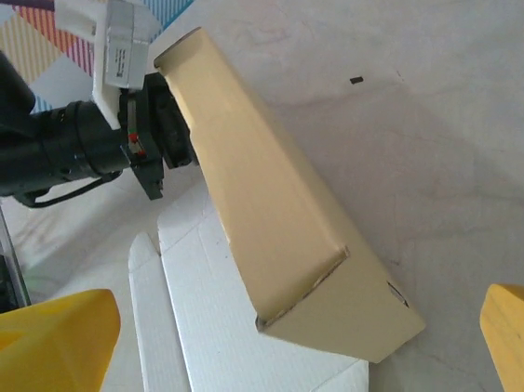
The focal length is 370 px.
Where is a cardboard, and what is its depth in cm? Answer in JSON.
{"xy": [323, 294], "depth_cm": 12.9}
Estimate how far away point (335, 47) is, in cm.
44.4
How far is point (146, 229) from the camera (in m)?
0.412
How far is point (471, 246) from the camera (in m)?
0.255
